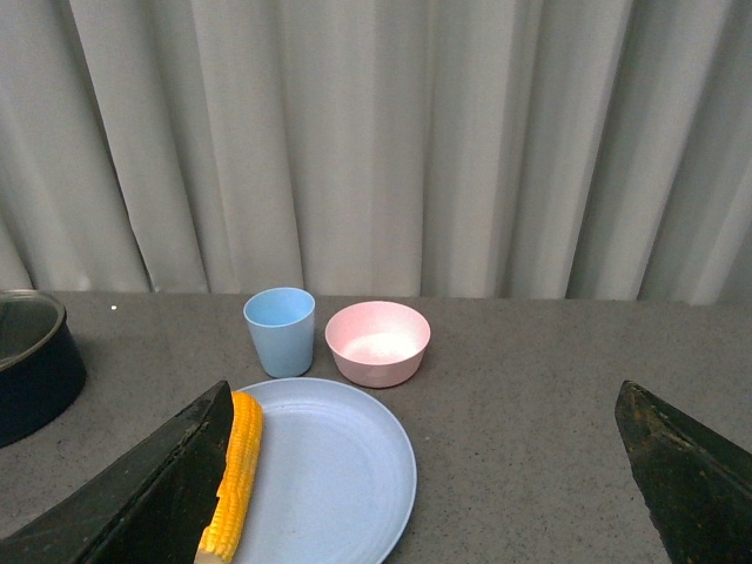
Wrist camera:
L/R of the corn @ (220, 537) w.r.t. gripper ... left
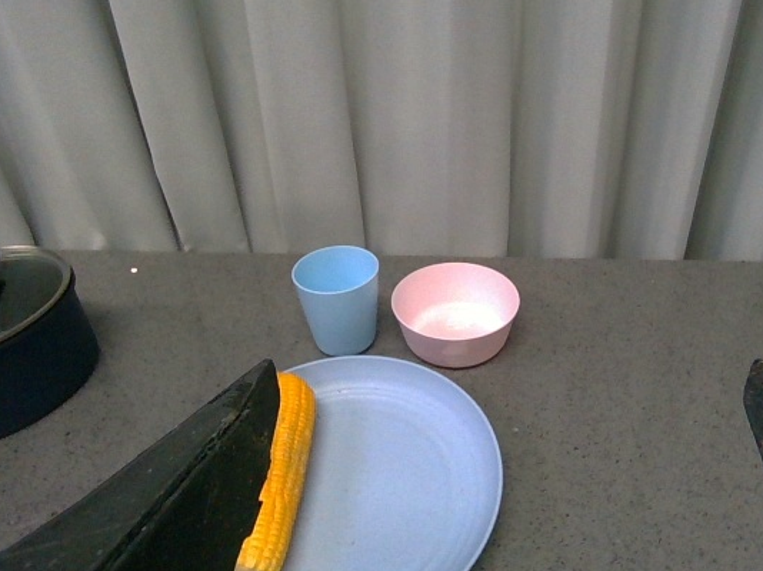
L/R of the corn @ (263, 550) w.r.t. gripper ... left
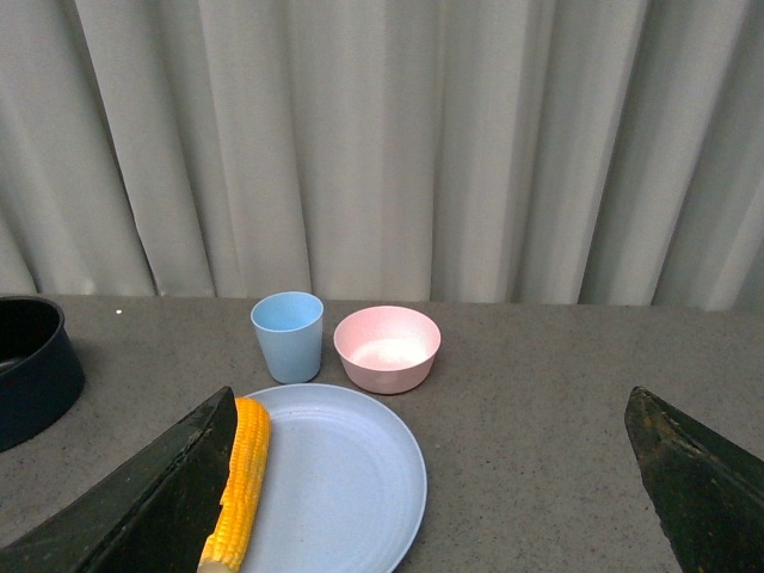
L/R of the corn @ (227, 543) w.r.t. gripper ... left
